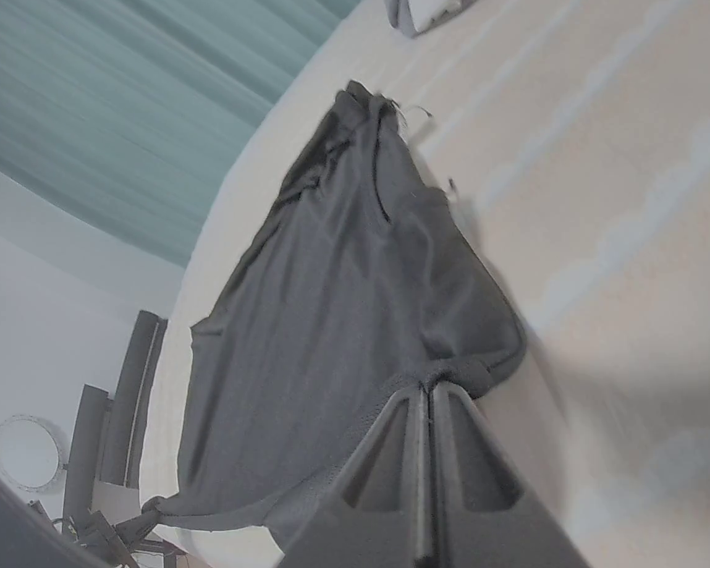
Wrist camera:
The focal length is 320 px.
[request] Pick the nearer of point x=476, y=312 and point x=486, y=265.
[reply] I'd say point x=476, y=312.
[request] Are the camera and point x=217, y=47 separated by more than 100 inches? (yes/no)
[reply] no
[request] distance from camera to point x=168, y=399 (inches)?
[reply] Looks like 27.7 inches.
